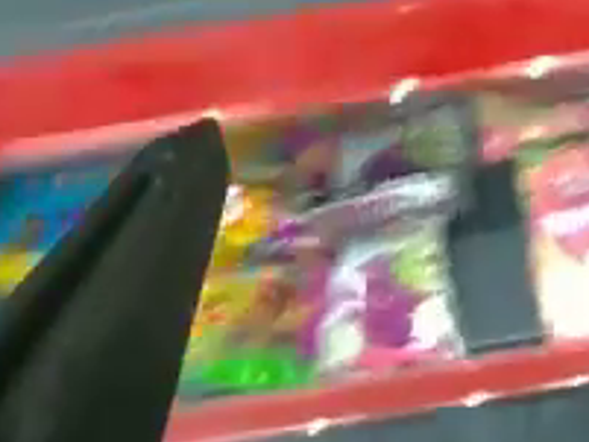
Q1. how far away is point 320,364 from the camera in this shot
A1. 72.2 centimetres

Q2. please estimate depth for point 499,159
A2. 76.9 centimetres

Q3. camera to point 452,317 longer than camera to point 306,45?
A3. yes

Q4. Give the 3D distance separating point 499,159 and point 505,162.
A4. 0.5 centimetres

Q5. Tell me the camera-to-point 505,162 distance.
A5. 76.8 centimetres

